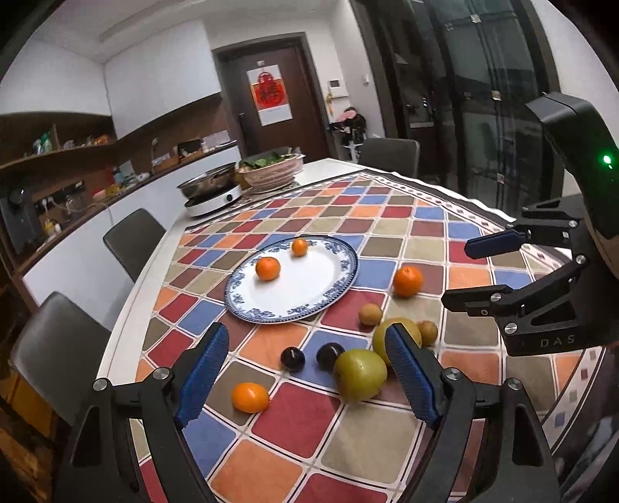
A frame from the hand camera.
depth reading for point (156,170) (inches): 67.2
shallower of point (230,226) and point (204,110): point (230,226)
point (160,191) distance from point (156,170) (inches): 8.9
point (446,233) depth (inches): 15.0
distance from camera to point (487,149) (inches): 38.9
point (160,191) observed depth (inches): 67.7
lens-to-point (342,329) distance (inches): 10.6
